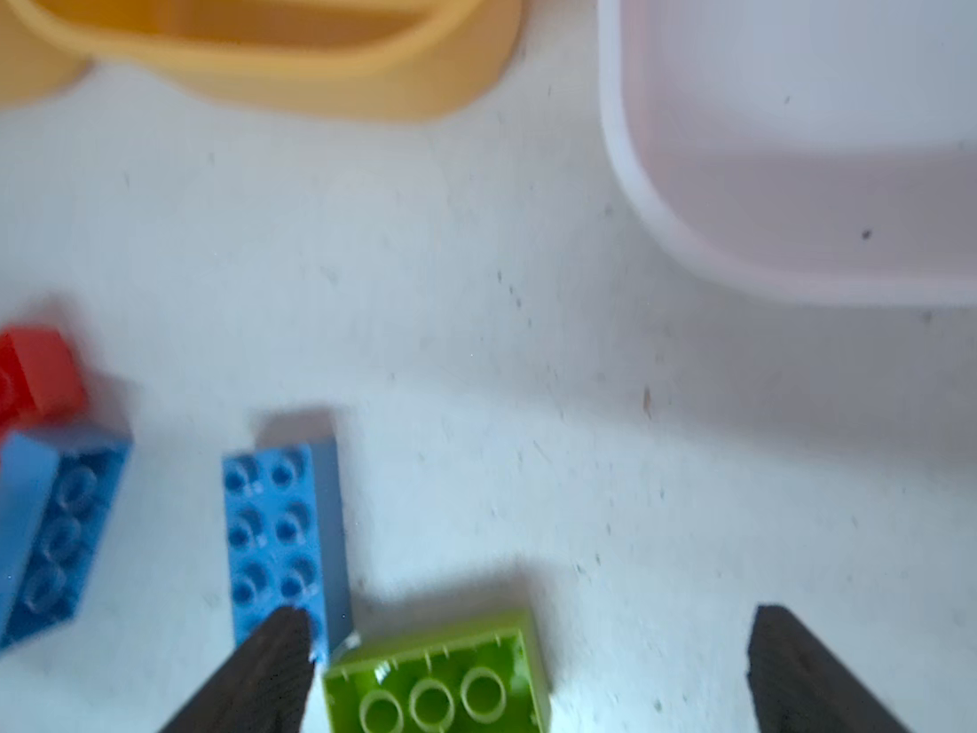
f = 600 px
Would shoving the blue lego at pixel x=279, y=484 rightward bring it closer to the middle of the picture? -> yes
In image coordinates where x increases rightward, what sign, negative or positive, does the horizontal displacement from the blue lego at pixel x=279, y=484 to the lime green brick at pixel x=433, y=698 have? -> positive
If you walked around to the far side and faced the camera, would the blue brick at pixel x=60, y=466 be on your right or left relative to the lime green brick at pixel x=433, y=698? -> right
